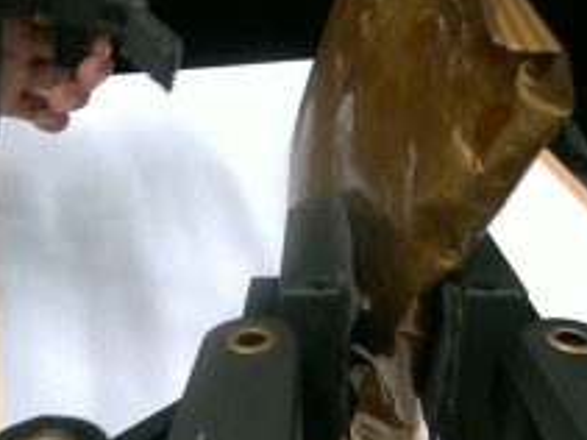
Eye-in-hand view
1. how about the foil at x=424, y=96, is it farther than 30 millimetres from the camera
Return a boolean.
true
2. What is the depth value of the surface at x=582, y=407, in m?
~0.060 metres
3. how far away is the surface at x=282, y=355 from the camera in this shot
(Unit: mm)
~70 millimetres
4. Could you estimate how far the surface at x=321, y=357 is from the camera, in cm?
~7.7 centimetres
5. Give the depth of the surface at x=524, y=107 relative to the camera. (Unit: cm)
~6.0 centimetres
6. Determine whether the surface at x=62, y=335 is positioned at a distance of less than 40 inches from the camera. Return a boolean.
true
